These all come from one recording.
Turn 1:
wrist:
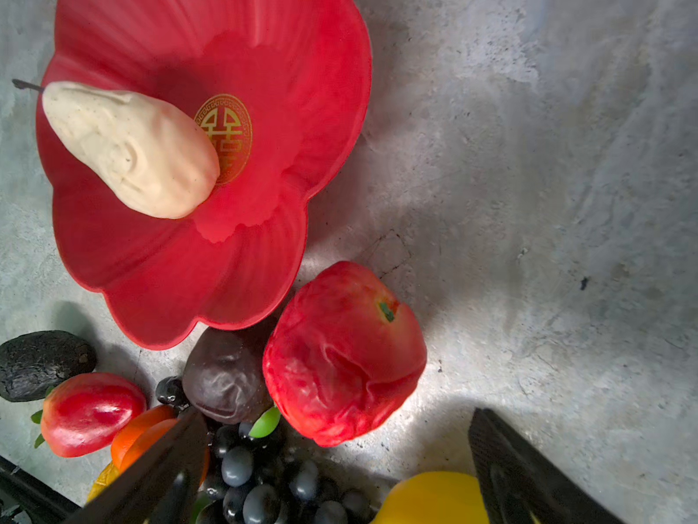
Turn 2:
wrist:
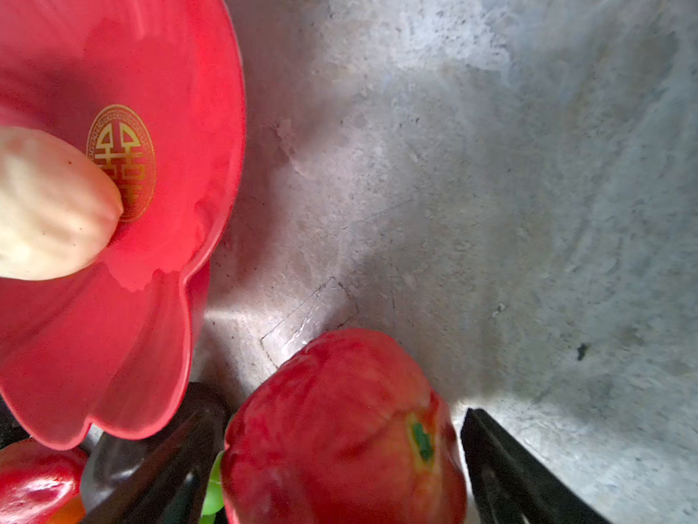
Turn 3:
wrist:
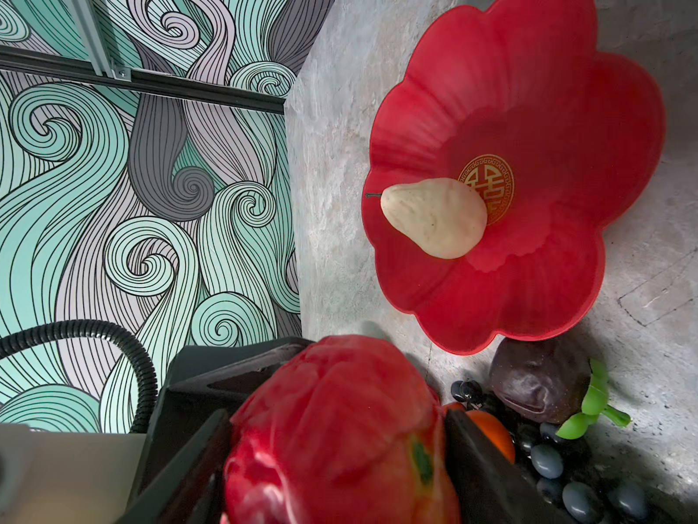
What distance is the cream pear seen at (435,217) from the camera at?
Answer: 0.245 m
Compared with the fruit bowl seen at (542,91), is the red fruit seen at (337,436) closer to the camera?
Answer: yes
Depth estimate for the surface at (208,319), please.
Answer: 0.693 m
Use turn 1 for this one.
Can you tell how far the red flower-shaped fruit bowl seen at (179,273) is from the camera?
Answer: 0.197 m
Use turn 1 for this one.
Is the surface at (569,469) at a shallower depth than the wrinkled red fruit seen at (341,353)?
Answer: no
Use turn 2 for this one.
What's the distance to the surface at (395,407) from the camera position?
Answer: 0.077 m
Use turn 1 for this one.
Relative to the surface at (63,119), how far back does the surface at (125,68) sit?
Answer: 0.060 m
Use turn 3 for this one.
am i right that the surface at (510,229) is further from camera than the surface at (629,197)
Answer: yes
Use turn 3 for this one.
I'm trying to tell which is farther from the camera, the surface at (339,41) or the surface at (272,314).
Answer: the surface at (272,314)
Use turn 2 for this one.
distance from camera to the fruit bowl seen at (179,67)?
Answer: 0.137 m
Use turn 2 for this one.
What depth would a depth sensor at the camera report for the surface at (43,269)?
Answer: 0.130 m
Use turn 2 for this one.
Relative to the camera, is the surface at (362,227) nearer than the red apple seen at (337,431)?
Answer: no
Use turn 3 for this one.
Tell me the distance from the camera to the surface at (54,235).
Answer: 0.567 m
